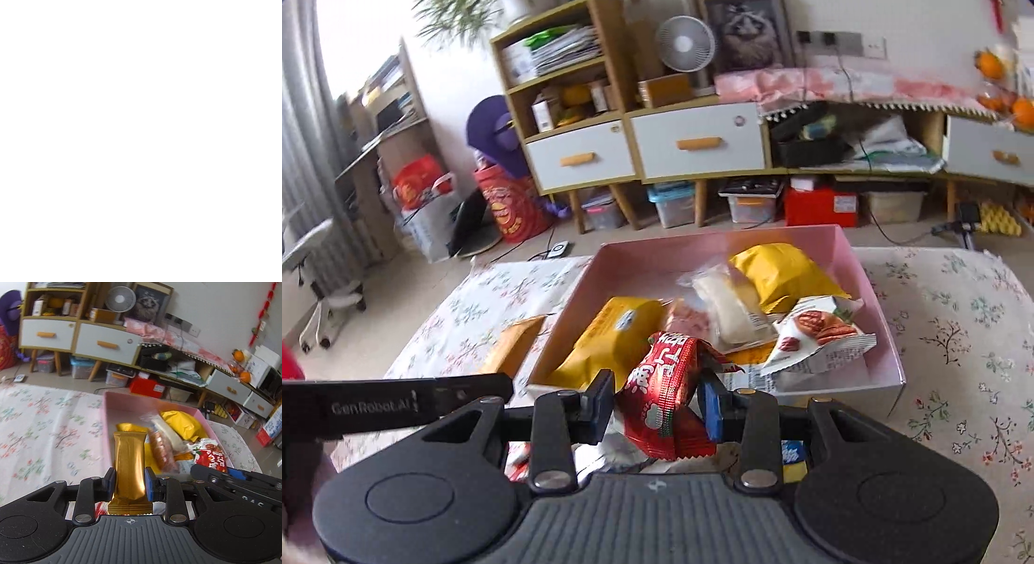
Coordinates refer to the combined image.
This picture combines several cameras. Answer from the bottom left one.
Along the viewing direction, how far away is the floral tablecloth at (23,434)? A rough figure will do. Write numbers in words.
Nine inches
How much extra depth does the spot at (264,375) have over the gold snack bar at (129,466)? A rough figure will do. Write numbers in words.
Thirty-six inches
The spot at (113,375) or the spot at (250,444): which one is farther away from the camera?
The spot at (250,444)
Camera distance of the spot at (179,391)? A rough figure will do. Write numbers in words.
Forty-seven inches
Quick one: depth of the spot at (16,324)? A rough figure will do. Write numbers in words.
Twenty-seven inches
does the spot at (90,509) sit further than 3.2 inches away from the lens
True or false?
False
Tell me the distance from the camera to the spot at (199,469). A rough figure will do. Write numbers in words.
Seven inches
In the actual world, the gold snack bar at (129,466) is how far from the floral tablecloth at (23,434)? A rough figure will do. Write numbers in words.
Nine inches
